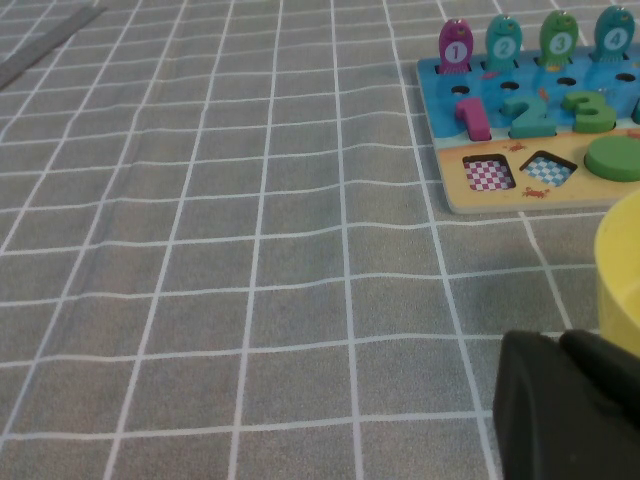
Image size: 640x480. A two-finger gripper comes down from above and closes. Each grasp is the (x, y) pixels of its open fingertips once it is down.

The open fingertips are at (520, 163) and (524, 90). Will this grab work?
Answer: Yes

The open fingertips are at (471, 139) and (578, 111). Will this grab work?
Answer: No

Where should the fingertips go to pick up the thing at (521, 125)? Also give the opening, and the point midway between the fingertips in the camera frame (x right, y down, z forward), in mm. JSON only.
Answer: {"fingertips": [[520, 92], [543, 160]], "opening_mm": 79, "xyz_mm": [130, -76, 379]}

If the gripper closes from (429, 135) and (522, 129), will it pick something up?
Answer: No

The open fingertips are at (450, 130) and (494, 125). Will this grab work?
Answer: Yes

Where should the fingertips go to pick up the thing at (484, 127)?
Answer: [[440, 129], [501, 124]]

